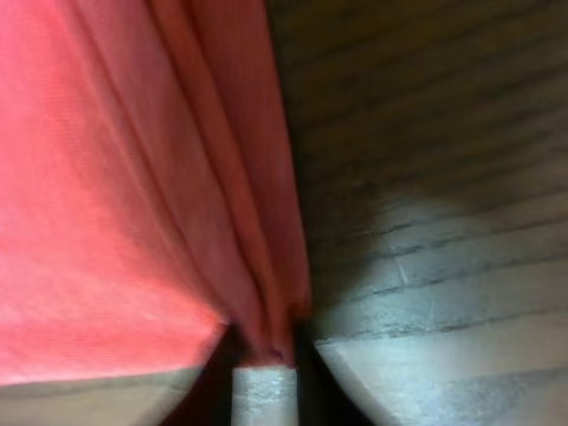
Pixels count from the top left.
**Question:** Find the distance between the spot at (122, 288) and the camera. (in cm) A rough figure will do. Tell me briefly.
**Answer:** Somewhere near 9cm.

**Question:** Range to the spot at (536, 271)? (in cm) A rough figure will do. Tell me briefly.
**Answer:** I'd estimate 8cm.

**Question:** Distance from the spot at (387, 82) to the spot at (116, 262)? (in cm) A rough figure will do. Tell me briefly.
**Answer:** That's roughly 7cm.

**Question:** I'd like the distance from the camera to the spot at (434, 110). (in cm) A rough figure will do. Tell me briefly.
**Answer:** I'd estimate 7cm.

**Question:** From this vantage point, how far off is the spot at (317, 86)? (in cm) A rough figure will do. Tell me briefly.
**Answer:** 7cm or so.

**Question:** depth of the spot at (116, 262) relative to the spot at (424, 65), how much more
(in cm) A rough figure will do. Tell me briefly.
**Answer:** 2cm more distance.

